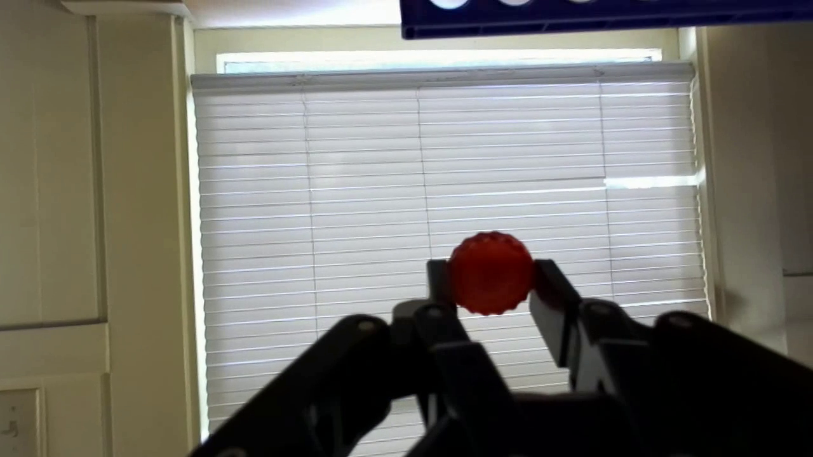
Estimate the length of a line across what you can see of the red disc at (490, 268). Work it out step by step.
Actual span ≈ 2.8 cm
Edge pixels: (490, 232), (490, 313)
Apparent span = 313 - 232 = 81 px
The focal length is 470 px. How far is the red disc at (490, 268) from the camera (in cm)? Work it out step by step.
Depth = focal length × actual span / apparent span = 470 × 2.8 / 81 = 16.2 cm
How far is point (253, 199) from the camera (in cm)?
76.6
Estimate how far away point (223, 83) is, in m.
0.763
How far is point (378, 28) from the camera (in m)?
0.814
